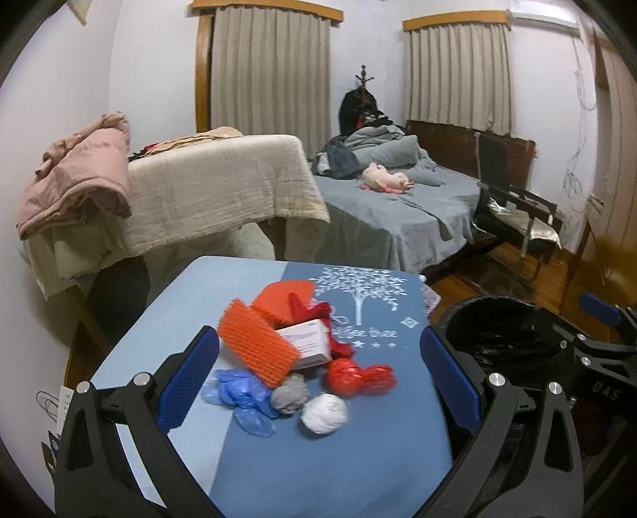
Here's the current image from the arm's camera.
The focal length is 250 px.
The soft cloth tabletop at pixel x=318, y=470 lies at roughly 8.1 in from the camera.
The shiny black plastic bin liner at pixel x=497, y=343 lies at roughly 17.4 in from the camera.
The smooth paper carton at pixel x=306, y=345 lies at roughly 12.1 in from the camera.
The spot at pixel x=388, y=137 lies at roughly 64.2 in from the camera.
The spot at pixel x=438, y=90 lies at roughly 86.1 in from the camera.
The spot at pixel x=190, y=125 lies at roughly 77.3 in from the camera.
